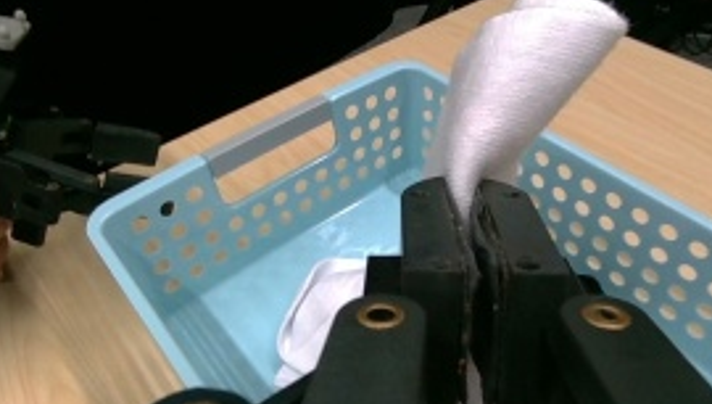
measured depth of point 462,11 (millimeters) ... 581
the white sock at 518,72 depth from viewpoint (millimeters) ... 91
